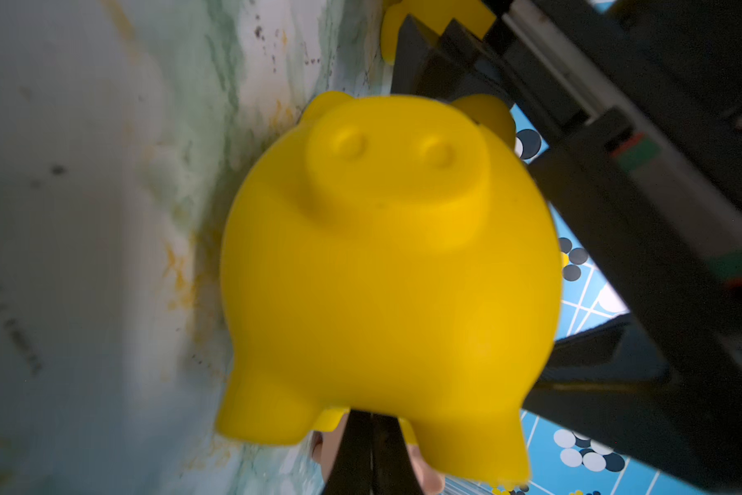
Query: Work out how far the gripper fingertips are from the yellow piggy bank at pixel (391, 258). Measure in cm.
Result: 6.1 centimetres
